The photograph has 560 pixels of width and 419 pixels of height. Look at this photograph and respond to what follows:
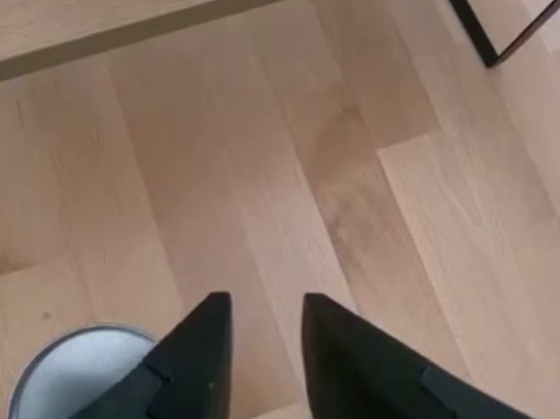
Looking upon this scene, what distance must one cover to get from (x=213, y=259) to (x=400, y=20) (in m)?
0.204

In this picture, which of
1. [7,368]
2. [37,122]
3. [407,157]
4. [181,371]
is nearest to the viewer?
[181,371]

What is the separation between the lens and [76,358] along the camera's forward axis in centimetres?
19.0

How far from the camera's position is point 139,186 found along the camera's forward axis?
0.310 metres

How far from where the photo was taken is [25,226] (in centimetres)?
29.1

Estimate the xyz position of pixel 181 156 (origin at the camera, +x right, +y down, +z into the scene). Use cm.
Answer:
(-5.9, -3.2, 32.0)

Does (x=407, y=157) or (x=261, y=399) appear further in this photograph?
(x=407, y=157)

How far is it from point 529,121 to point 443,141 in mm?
61

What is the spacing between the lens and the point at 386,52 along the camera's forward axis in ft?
1.196

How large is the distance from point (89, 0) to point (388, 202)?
21.3cm

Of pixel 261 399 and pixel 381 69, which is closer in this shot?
pixel 261 399

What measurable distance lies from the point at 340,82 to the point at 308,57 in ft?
0.085

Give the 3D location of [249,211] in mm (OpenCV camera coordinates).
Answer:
(-18, 1, 318)

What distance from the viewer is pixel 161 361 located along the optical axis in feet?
0.232

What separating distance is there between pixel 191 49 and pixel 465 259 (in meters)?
0.211

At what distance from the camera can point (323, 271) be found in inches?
12.42

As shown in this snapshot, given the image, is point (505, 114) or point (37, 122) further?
point (505, 114)

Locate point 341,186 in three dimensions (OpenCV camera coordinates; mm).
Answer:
(36, -14, 332)

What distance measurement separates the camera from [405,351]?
0.261 feet

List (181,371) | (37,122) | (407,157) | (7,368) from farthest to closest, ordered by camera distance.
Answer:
(407,157)
(37,122)
(7,368)
(181,371)

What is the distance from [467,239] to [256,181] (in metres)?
0.131

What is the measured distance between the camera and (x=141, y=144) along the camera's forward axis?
0.317 meters

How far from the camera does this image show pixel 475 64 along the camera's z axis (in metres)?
0.374
